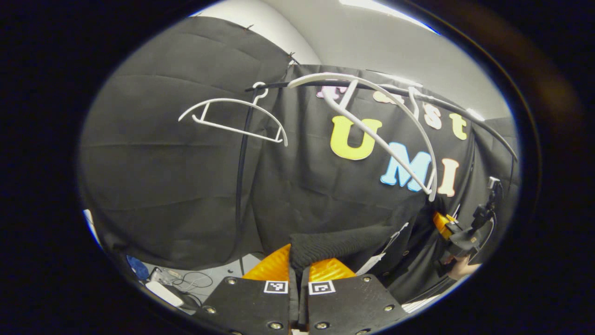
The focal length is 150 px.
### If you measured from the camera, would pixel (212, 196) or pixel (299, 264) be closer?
That's pixel (299, 264).

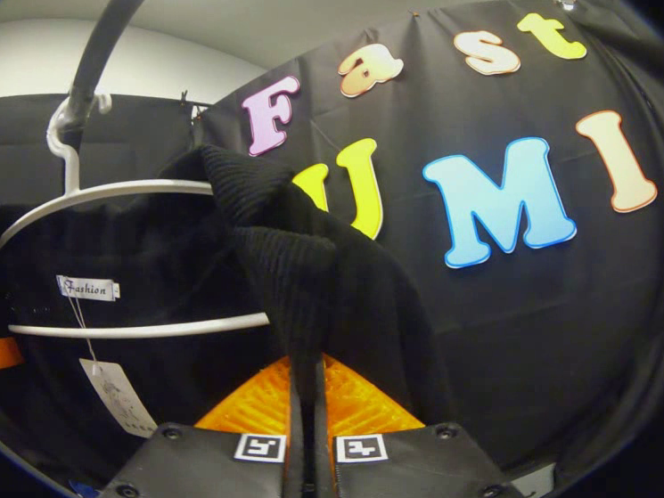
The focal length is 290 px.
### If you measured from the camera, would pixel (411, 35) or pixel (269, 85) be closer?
That's pixel (411, 35).

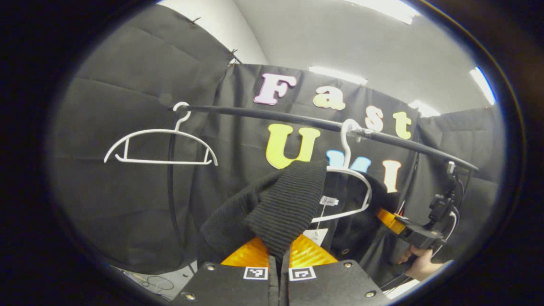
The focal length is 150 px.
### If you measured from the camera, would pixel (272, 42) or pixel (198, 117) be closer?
That's pixel (198, 117).

